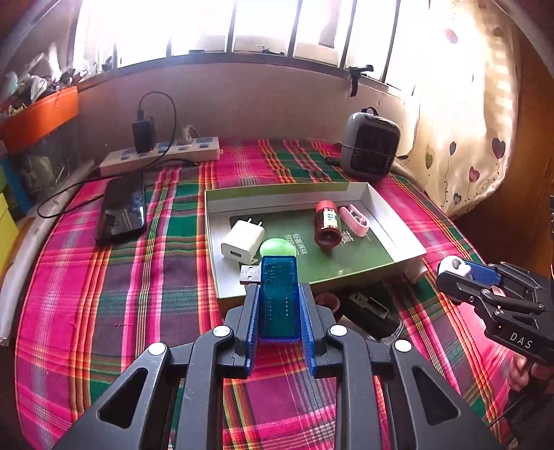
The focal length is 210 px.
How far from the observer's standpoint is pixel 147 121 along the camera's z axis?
303 mm

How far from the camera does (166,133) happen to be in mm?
409

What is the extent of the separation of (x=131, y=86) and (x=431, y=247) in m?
0.680

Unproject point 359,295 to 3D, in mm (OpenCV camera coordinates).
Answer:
(78, 56, 185)

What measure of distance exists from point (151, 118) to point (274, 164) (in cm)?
27.0

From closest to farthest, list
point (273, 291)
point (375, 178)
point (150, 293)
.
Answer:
point (273, 291)
point (150, 293)
point (375, 178)

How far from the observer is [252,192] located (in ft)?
0.865

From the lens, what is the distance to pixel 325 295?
18.2 cm

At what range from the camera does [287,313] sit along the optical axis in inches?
4.36

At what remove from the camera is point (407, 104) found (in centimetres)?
47.4

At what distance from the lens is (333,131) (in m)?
0.517

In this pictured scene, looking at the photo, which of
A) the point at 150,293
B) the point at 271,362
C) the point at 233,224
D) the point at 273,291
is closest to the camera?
the point at 273,291

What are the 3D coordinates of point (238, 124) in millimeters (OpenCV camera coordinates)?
(-91, -264, 454)

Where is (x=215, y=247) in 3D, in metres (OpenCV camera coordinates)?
(-0.067, 0.014, 0.224)

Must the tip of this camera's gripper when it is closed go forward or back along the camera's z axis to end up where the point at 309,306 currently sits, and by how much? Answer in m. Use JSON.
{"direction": "back", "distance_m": 0.035}

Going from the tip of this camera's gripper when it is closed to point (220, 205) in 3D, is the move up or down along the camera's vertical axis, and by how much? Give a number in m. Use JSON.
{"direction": "up", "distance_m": 0.072}

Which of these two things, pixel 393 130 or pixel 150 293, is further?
pixel 393 130

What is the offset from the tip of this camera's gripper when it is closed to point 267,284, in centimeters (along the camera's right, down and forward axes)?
(-0.5, -0.6, -1.1)

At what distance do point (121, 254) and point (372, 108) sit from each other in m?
0.514

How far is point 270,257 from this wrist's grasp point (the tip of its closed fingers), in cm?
2.2

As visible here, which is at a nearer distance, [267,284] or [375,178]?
[267,284]

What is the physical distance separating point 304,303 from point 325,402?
0.105 metres

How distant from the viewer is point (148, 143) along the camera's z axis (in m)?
0.334

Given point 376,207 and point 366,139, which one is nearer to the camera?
point 376,207

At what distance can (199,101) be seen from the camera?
389mm

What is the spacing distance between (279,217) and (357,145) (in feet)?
0.743

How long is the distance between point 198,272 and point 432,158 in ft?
2.224
